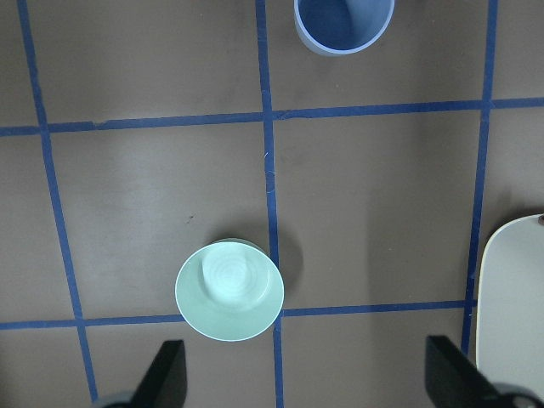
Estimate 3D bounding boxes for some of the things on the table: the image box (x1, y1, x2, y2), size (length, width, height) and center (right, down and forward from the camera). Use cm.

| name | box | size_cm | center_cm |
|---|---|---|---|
| light green cup | [175, 239, 284, 342] | [11.8, 10.4, 3.9] | [-4.6, 9.8, 45.6] |

